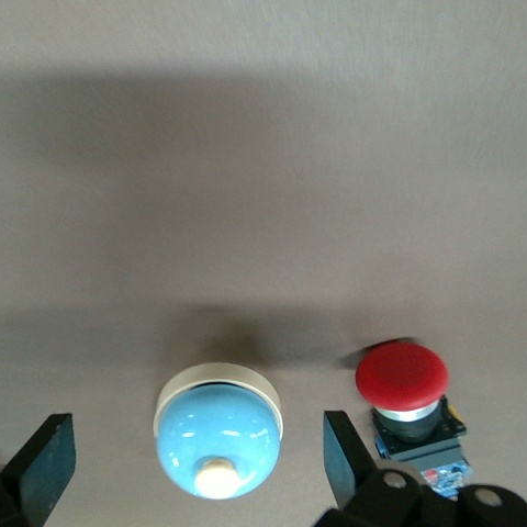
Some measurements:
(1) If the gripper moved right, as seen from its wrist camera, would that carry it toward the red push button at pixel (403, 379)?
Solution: yes
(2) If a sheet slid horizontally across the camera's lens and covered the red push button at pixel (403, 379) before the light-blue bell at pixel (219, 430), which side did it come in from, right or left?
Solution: right
